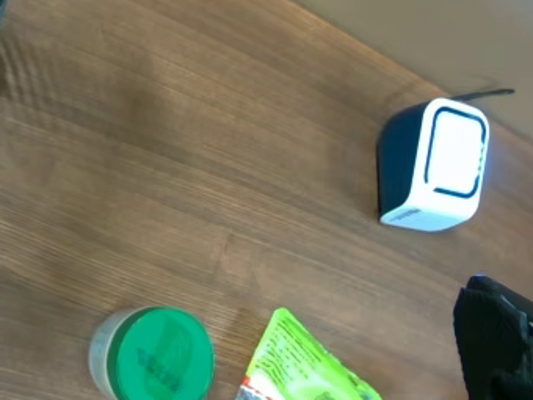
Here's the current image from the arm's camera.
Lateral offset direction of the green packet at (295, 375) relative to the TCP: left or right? Right.
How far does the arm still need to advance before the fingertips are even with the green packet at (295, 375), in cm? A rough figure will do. Approximately 21cm.
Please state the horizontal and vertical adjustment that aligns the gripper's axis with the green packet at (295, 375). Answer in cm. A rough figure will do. Right 7cm / down 29cm.
